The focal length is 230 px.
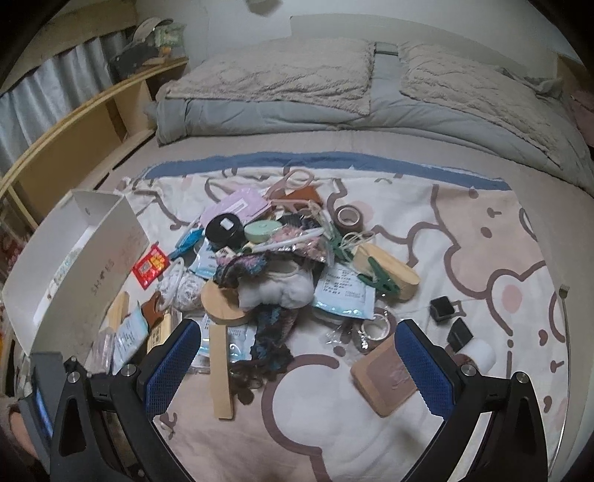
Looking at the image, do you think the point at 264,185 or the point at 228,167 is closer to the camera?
the point at 264,185

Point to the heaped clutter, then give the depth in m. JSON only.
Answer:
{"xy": [275, 267], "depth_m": 0.208}

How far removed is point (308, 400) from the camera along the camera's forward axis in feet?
0.616

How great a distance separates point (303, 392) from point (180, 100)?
84.4 centimetres

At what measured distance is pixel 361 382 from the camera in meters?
0.168

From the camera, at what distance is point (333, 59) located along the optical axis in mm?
525

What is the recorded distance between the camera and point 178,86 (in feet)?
1.796

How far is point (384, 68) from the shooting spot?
566 mm

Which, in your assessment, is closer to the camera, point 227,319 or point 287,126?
point 227,319

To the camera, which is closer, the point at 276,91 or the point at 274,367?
the point at 274,367

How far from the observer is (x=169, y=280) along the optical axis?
25.5 centimetres

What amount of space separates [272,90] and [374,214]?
1.744 ft

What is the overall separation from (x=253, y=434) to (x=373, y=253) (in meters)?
0.233

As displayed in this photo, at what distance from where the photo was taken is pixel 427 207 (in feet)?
1.044

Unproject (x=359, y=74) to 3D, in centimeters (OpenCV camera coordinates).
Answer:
(18.0, -53.7, 50.6)

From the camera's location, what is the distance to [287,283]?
205 millimetres

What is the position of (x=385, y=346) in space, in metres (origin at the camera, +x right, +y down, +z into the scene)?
(0.075, 0.080, 0.179)

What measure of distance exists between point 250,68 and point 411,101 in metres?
0.509
